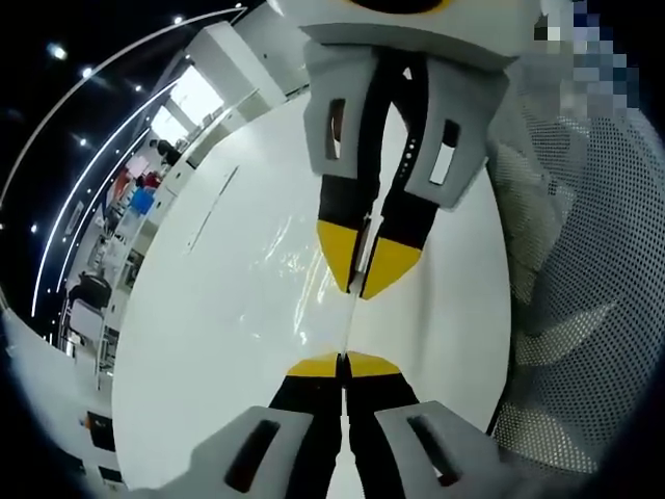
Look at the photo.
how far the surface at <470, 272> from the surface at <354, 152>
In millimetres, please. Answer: 155
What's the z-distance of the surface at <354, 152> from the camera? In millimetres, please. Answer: 81
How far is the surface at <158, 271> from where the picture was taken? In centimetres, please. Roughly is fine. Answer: 53
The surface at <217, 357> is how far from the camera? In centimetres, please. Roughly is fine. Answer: 25
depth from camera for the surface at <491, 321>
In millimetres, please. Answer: 142
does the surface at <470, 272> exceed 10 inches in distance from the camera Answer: No.
